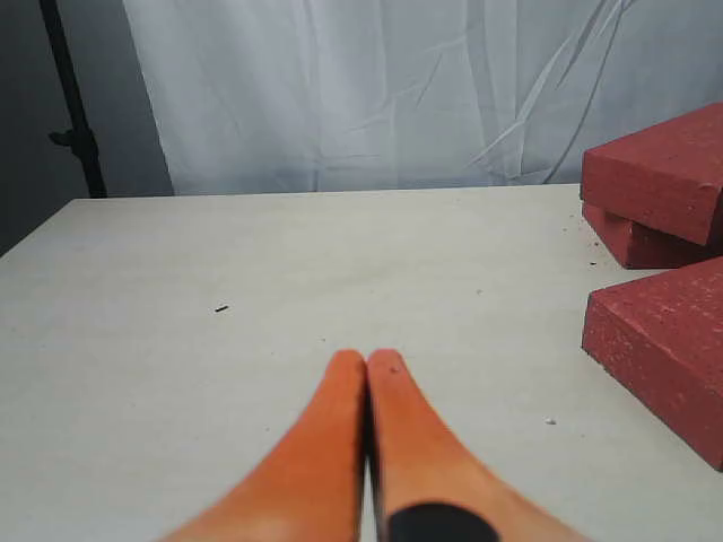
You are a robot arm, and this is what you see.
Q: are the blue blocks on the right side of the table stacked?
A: The blocks on the right are dark red, not blue, and two of them are stacked with another in front.
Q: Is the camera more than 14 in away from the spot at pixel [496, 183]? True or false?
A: True.
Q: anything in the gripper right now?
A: No, the orange fingers are together with nothing held between them.
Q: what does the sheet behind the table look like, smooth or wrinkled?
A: It's a pale sheet with visible wrinkles and creases.
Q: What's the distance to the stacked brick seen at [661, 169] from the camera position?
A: 17.7 in.
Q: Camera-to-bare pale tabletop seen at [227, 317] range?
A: 18.8 in.
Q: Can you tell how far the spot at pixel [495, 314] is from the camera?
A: 18.0 in.
